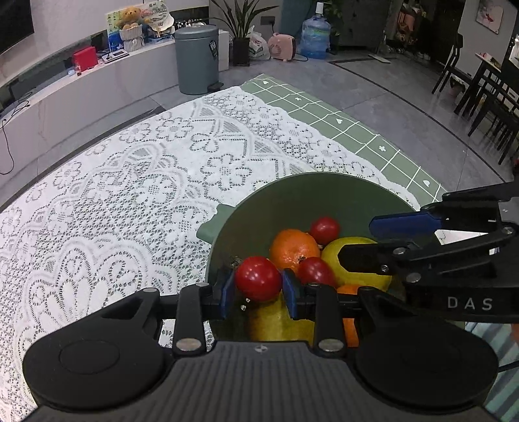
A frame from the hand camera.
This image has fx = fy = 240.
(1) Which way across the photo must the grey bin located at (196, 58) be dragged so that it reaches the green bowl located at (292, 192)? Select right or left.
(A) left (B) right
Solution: B
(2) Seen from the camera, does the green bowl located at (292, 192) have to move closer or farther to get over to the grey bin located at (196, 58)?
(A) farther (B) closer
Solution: A
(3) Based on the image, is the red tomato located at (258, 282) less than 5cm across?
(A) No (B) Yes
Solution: B
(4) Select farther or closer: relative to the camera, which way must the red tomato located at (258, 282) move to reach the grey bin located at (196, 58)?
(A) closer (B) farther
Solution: B
